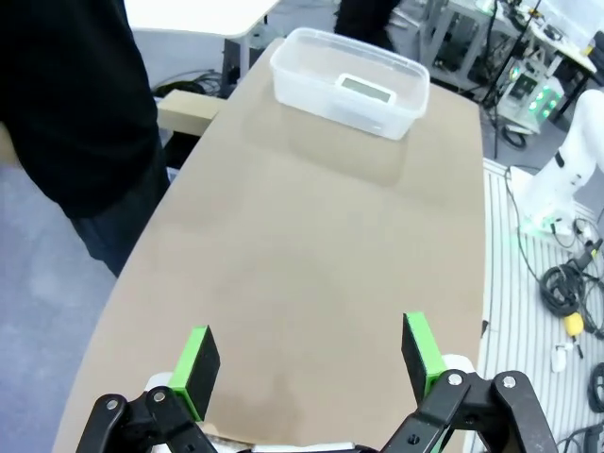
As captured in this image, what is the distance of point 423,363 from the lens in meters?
0.099

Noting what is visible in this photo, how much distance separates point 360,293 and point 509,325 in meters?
0.427

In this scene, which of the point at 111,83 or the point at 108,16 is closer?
the point at 108,16

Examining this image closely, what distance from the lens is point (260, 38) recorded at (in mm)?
1677

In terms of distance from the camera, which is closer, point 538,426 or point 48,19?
point 538,426

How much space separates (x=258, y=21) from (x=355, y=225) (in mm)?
748

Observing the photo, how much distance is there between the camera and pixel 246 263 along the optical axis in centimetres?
53.1

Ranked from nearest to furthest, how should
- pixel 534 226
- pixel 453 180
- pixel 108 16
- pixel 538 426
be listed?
pixel 538 426 < pixel 108 16 < pixel 453 180 < pixel 534 226

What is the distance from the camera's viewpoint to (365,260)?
1.841 ft

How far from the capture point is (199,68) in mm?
2094

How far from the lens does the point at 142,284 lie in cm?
49.0

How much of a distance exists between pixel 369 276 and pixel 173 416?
0.483 m

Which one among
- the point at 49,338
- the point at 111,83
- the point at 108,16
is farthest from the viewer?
the point at 49,338

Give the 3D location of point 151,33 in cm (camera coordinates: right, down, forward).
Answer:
(-125.5, -162.1, 227.5)

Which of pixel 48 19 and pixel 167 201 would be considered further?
pixel 167 201

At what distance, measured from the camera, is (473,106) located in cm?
83.4

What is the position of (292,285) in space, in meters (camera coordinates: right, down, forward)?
(-0.020, 0.082, 0.524)

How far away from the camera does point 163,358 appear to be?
0.442 meters

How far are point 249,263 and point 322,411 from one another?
249 mm

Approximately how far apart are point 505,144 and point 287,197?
225.6 cm

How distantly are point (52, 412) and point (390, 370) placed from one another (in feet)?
4.760

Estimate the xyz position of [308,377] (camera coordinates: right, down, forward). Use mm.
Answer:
(4, 207, 459)

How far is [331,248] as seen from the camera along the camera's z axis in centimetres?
56.3
